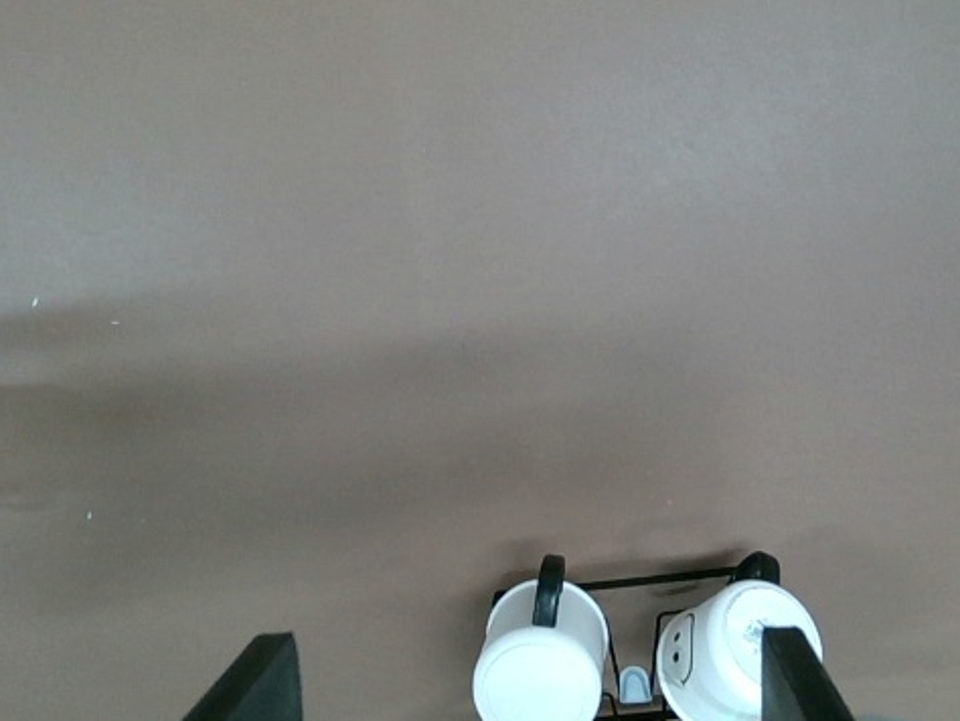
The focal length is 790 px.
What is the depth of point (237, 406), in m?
0.644
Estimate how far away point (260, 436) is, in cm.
64.8
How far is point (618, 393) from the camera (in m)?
0.635
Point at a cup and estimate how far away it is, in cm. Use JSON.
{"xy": [535, 687], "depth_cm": 53.5}
